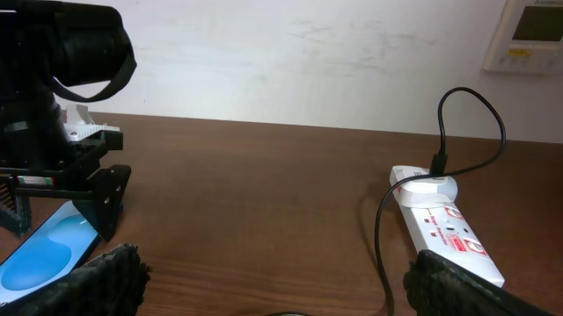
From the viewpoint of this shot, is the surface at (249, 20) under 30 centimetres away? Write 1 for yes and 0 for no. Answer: 0
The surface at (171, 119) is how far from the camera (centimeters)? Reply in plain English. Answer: I'd say 63.2 centimetres.
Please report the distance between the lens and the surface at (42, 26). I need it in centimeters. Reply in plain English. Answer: 22.7 centimetres from the camera.
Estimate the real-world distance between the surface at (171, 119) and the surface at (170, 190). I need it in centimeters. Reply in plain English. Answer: I get 27.4 centimetres.
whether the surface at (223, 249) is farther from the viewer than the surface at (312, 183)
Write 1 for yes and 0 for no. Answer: 0
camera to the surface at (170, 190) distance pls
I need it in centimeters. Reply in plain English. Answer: Somewhere near 40.6 centimetres.
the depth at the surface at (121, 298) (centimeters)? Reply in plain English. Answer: About 8.3 centimetres from the camera.
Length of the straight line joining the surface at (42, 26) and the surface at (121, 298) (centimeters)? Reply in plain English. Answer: Straight line: 25.0 centimetres.
